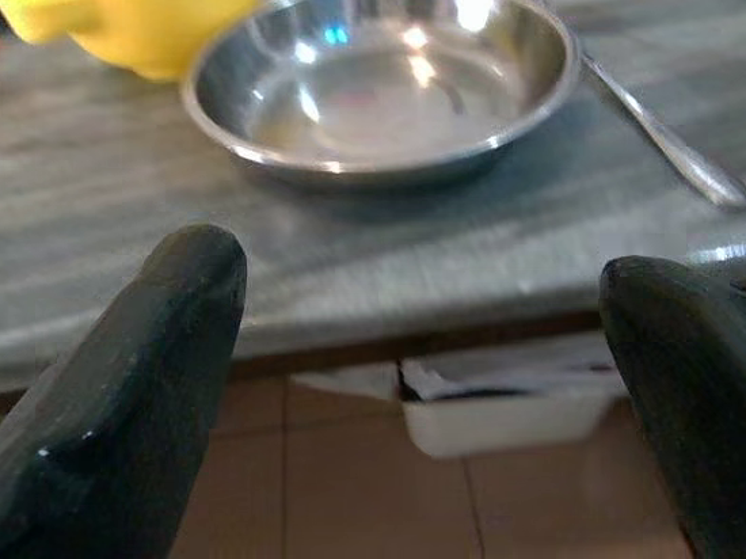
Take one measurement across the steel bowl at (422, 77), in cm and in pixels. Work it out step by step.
True span ≈ 15.7 cm
Endpoints: (188, 109), (578, 57)
Span in pixels = sqrt((578 - 188)^2 + (109 - 57)^2) = 393 px
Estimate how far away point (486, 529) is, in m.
0.794
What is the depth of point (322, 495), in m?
0.831
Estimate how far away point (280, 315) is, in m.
0.174
